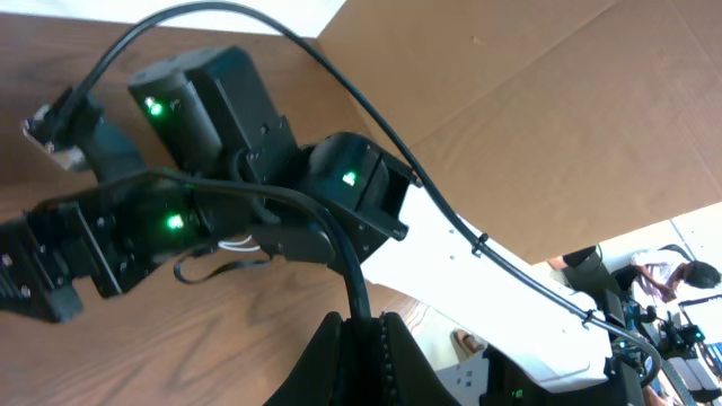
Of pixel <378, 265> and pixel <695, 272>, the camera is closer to pixel <378, 265>.
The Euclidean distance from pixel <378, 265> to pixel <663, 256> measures 3.79 meters.
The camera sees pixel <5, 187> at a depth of 0.44 meters.
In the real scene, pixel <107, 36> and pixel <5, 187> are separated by 0.31 meters, point to point.
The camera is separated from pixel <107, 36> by 0.61 meters.
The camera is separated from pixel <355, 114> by 1.01 meters.
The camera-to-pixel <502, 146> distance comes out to 0.83 meters.
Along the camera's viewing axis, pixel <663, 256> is 3.04 meters out.
